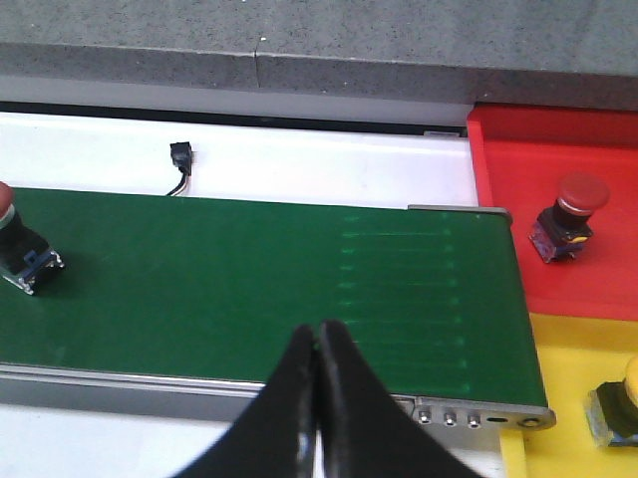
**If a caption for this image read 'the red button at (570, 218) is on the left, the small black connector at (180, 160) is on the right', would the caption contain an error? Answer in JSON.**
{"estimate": "yes"}

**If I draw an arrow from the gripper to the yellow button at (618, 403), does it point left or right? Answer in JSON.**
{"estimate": "right"}

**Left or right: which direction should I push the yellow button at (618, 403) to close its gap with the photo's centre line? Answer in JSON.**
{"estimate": "left"}

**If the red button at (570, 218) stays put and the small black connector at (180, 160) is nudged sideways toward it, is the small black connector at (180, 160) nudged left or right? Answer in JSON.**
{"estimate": "right"}

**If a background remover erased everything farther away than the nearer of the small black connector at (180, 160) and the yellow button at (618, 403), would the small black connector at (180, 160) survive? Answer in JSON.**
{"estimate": "no"}

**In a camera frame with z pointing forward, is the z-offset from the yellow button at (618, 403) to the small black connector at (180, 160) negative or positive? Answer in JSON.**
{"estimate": "positive"}

